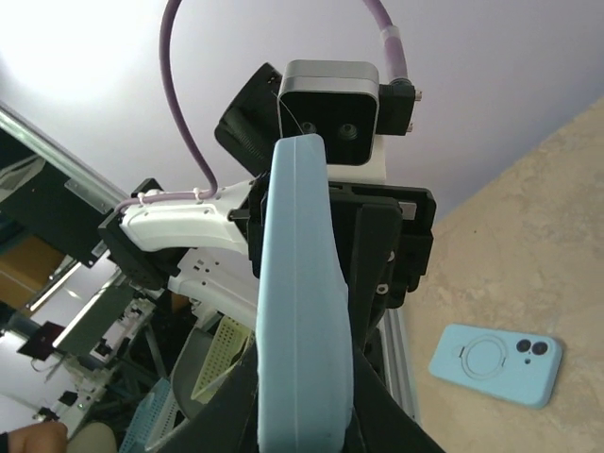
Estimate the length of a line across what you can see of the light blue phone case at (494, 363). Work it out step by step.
Actual size ≈ 7.5 cm
Edge pixels: (486, 393), (504, 330)
Size in pixels = √((504 - 486)² + (393 - 330)²) = 66 px
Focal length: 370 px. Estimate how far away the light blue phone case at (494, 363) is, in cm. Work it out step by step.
Depth = focal length × actual size / size in pixels = 370 × 7.5 / 66 = 42.0 cm
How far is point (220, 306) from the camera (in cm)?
49.7
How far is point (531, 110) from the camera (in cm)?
63.9
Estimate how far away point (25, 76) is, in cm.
70.6
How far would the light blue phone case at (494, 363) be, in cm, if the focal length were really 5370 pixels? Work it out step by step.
Depth = focal length × actual size / size in pixels = 5370 × 7.5 / 66 = 610.2 cm
